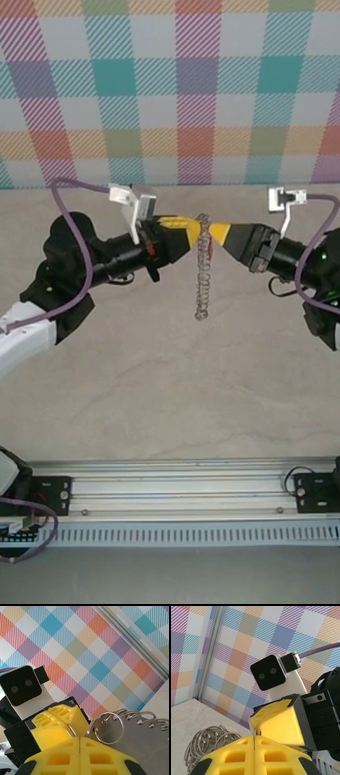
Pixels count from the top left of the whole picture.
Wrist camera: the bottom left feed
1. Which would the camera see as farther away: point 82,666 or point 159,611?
Point 82,666.
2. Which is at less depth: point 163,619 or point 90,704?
Point 163,619.
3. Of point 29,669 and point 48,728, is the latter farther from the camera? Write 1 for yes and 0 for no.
0
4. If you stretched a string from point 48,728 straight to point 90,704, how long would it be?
26.3 inches.
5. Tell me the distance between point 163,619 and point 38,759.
26.5 inches.
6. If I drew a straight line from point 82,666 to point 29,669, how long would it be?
23.4 inches.
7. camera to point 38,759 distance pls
2.5 inches.
